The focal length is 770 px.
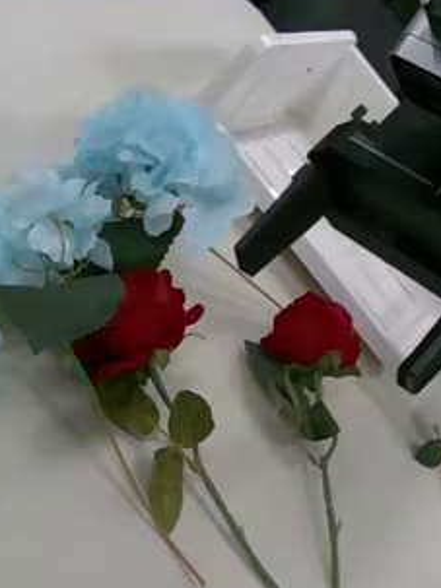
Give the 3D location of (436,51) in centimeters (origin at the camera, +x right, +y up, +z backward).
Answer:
(9.1, 10.1, -33.3)

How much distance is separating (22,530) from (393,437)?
0.42 metres

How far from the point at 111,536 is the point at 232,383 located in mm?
196

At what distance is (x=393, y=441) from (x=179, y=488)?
290 millimetres

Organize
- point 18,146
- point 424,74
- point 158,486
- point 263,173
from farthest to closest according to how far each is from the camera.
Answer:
1. point 263,173
2. point 18,146
3. point 158,486
4. point 424,74

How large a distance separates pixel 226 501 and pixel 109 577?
123 mm

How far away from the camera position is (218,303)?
2.213ft

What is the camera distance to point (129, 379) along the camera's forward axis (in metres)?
0.53

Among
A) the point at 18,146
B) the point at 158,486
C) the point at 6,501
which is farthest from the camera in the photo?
the point at 18,146

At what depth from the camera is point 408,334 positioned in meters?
0.86

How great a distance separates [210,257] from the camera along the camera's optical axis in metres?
0.71

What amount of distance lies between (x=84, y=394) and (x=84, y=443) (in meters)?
0.04

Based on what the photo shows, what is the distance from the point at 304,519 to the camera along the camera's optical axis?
58.0 centimetres

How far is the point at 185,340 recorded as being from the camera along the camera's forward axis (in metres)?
0.62

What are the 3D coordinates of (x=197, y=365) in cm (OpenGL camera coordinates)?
(-1.8, -5.8, -60.7)

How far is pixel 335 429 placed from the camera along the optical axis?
643 mm

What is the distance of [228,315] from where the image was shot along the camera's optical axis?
673mm

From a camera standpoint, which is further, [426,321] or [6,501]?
[426,321]

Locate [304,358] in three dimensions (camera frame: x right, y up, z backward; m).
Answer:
(0.071, -0.055, -0.645)

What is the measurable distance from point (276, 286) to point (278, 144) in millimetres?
229

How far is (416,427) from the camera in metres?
0.77

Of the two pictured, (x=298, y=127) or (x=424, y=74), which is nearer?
(x=424, y=74)

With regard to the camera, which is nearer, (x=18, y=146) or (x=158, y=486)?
(x=158, y=486)
